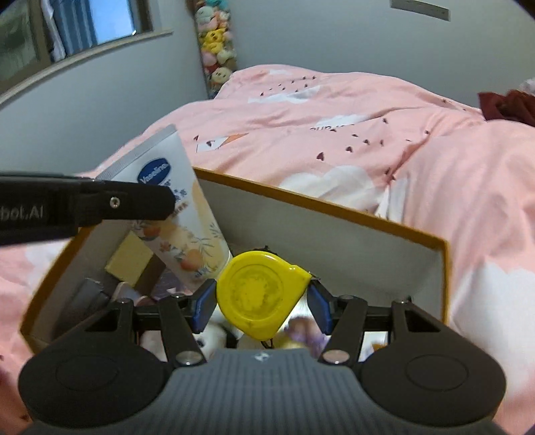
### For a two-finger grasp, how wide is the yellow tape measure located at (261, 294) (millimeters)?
About 44 millimeters, judging by the image.

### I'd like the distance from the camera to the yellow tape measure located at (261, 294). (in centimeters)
Close to 13.4 centimeters.

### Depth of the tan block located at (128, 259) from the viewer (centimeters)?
Around 22.0 centimeters.

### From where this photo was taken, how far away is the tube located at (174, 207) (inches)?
The camera is 5.1 inches from the tube located at (174, 207).

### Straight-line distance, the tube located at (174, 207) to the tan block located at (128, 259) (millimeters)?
roughly 131 millimeters

